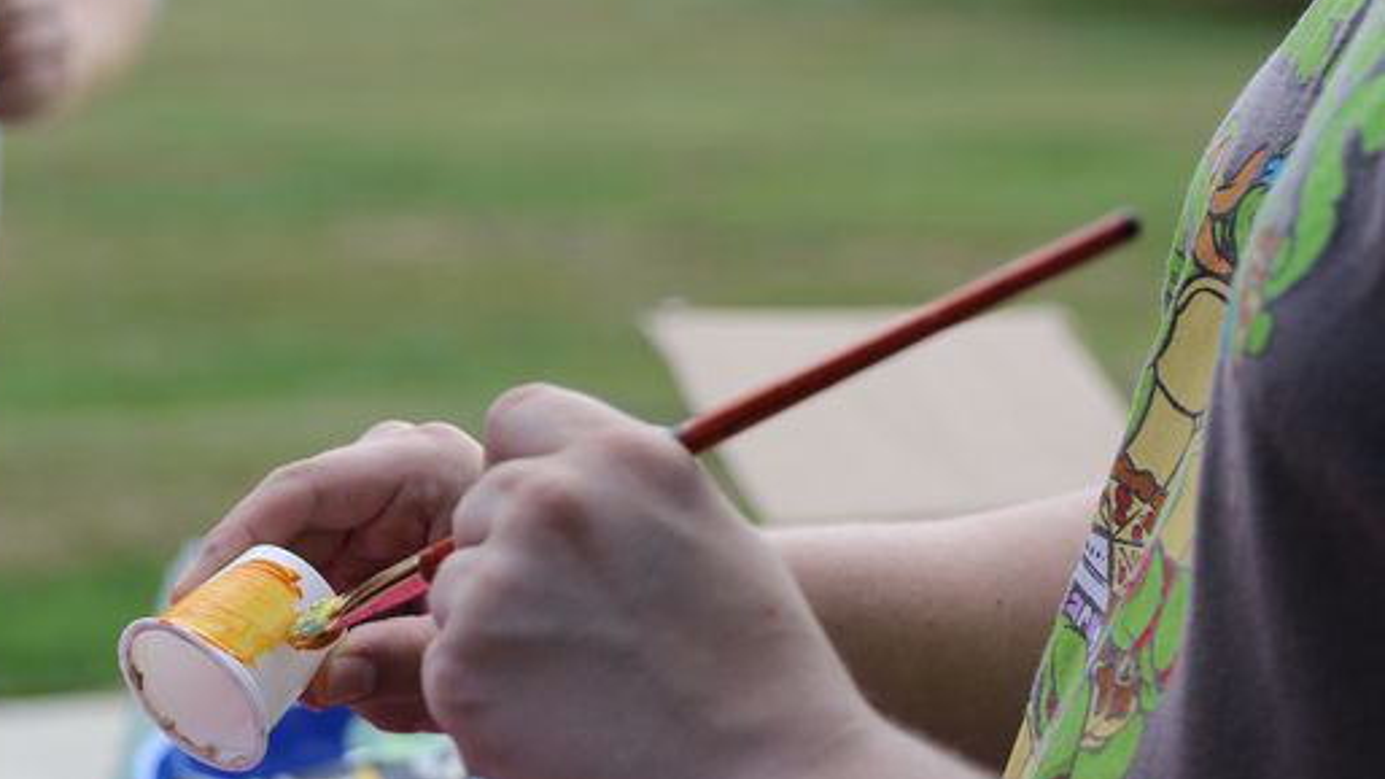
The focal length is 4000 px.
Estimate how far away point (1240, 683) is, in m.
0.96
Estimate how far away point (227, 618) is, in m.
1.11
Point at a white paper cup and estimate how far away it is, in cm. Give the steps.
Location: (227, 656)
Edges: (173, 739), (295, 553)
Size in the image = √((295 - 173)² + (739 - 553)²) = 222 px
True size ≈ 6.2 cm
Distance from the camera = focal length · true size / size in the image = 4000 · 6.2 / 222 = 111.7 cm
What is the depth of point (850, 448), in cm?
173.6
